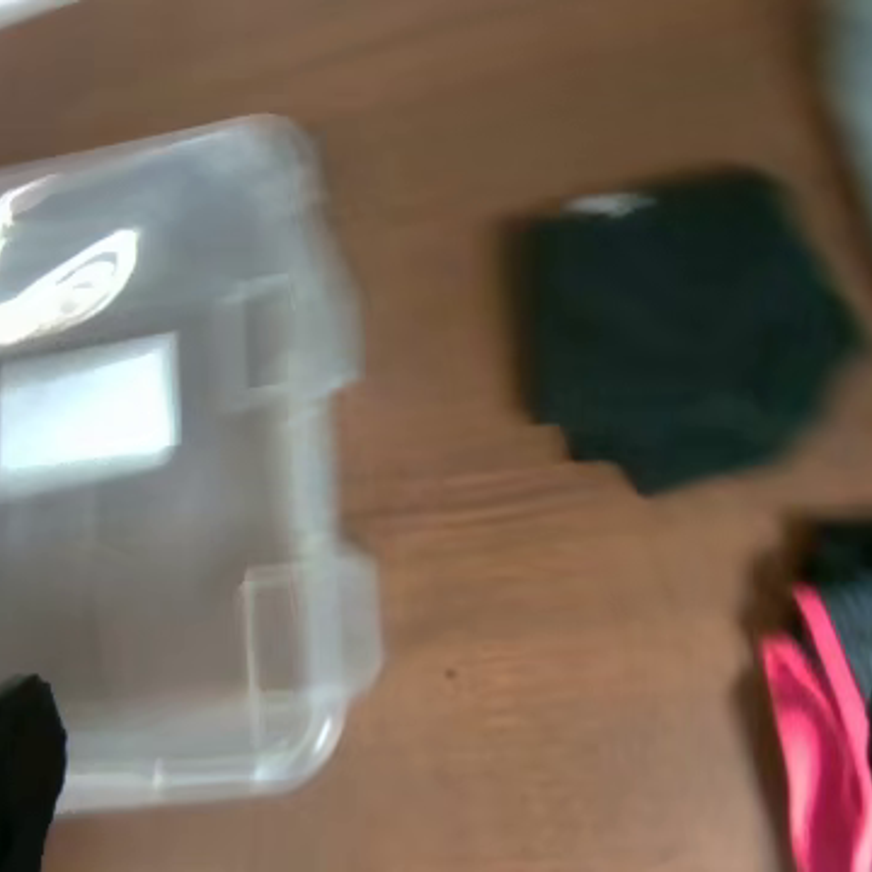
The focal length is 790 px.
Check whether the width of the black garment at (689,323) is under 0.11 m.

No.

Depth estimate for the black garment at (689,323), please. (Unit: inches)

15.5 in.

